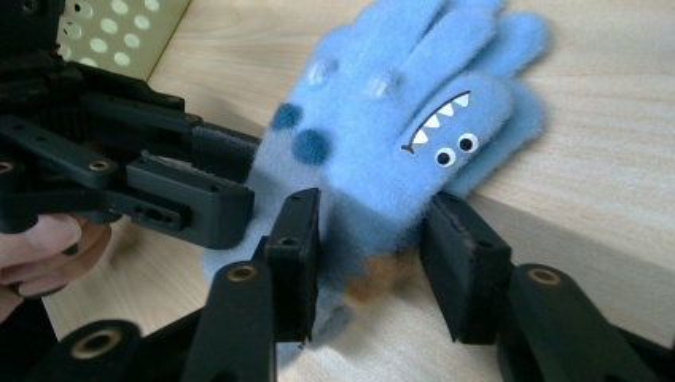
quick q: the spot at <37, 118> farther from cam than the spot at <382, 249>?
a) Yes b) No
a)

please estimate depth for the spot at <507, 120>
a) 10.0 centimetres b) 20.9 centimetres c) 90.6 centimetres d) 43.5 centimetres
a)

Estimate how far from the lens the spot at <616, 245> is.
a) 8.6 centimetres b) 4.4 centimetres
a)

